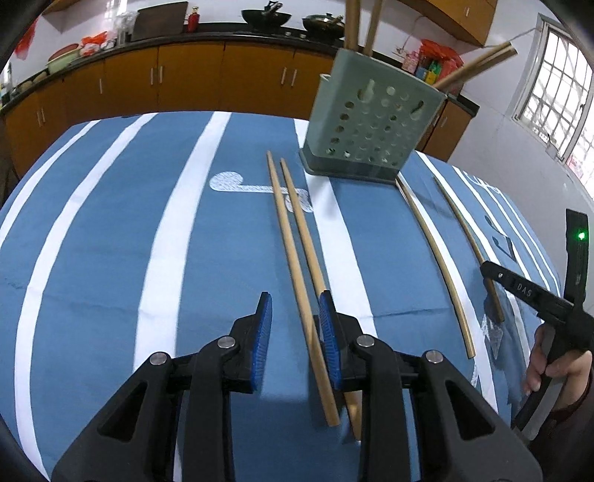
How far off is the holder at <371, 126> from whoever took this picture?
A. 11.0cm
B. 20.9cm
B
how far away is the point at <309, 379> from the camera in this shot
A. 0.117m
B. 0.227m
A
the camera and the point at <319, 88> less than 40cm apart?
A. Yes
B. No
A
